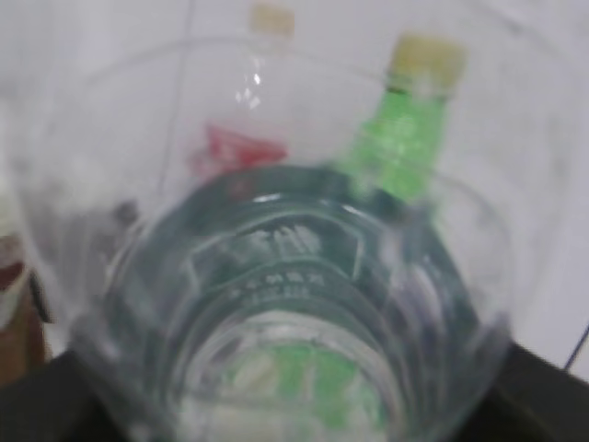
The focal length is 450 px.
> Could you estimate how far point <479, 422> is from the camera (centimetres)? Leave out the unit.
7.0
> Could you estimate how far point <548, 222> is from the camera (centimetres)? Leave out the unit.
30.9
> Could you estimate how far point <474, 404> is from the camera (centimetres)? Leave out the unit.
7.1
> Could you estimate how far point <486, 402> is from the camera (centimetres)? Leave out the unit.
6.7
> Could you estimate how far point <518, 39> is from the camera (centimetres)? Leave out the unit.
29.0
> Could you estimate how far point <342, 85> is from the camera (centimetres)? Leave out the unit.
29.0
